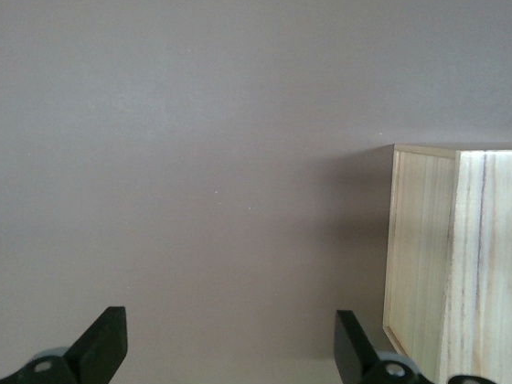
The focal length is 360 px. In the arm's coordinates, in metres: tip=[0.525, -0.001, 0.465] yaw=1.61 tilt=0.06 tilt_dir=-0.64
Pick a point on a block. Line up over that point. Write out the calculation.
Block: at (464, 288)
Going straight down, the gripper lands at: (258, 195)
Error right in the picture ≈ 0.255 m
Error up in the picture ≈ -0.092 m
Picture right, in the arm's axes = (cos(yaw), sin(yaw)) = (cos(1.61), sin(1.61)) = (-0.039, 0.999)
Picture up, in the arm's axes = (-sin(yaw), cos(yaw)) = (-0.999, -0.039)
Move = error right × picture right + error up × picture up = 0.255 × (-0.039, 0.999) + (-0.092) × (-0.999, -0.039) = (0.082, 0.258) m
Goal = tip + move = (0.525, -0.001) + (0.082, 0.258) = (0.607, 0.257) m
Distance to move = √(0.082² + 0.258²) = 0.271 m
Lined up to begin with (within 0.02 m)? 0.271 ≥ 0.02, so no
